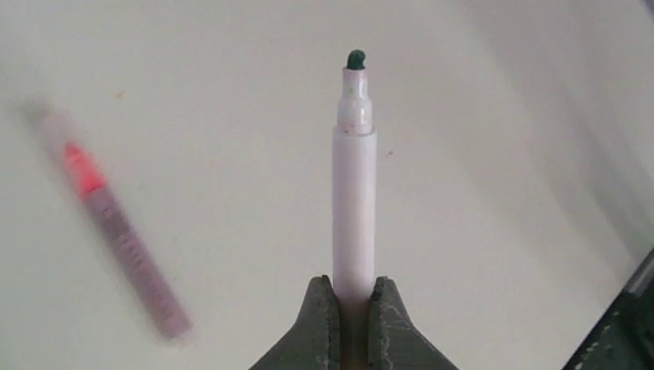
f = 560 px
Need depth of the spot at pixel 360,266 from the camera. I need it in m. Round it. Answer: The spot at pixel 360,266 sits about 0.12 metres away.
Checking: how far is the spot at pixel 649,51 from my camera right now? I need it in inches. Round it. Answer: 23 inches.
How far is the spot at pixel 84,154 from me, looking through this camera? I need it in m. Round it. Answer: Looks like 0.27 metres.
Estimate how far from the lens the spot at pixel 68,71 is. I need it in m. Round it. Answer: Somewhere near 0.28 metres.
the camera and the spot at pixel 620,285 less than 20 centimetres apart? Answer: No
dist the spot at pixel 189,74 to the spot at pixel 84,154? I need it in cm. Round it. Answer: The distance is about 7 centimetres.
